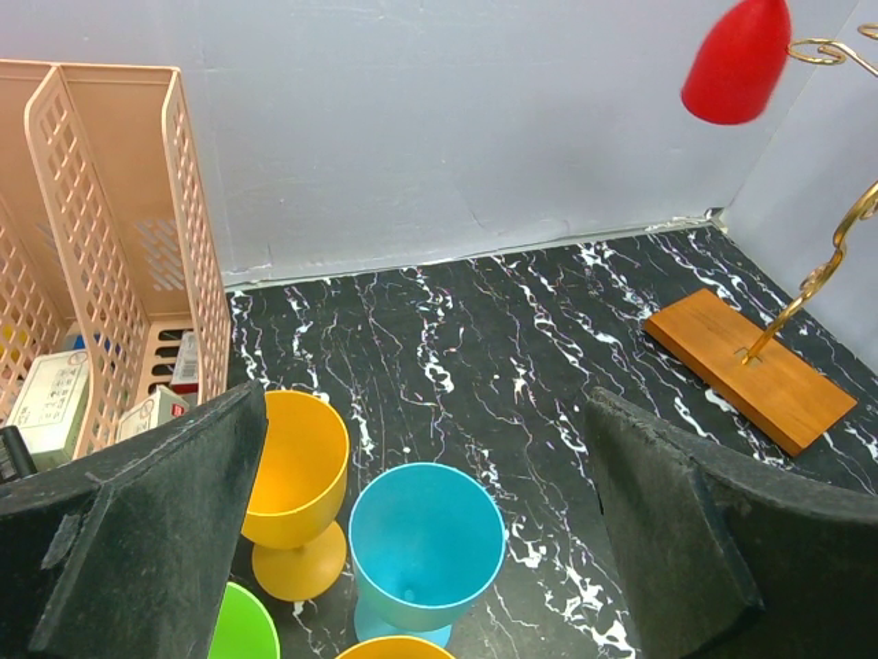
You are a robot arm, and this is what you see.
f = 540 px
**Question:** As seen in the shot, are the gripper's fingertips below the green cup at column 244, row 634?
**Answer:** No.

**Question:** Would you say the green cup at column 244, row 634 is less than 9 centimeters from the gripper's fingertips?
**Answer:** No.

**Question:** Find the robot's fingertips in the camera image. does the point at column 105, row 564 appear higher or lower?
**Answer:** Lower.

